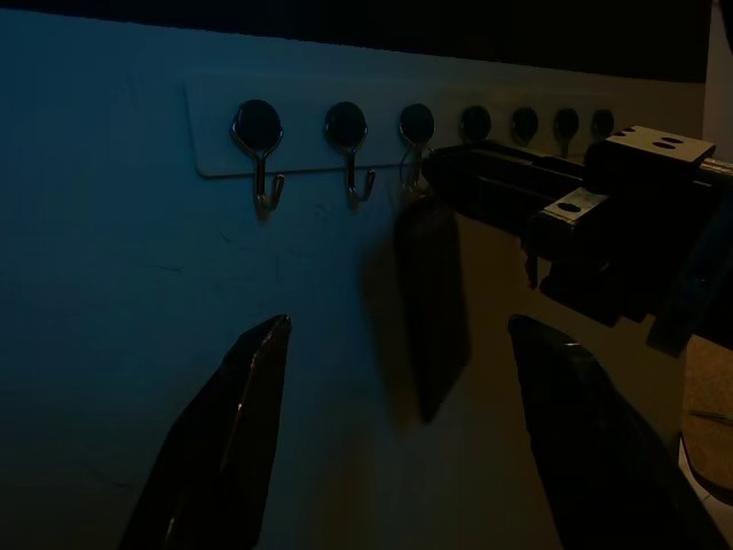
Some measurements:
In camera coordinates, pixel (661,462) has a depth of 2.6 in.
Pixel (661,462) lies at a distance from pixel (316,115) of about 7.4 in.
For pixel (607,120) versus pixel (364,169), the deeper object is pixel (607,120).
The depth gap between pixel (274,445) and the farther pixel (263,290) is 4.3 in.
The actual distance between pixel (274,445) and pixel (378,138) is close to 6.9 in.
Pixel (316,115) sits 8.3 in from the camera.
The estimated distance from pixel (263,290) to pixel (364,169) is 3.1 in.
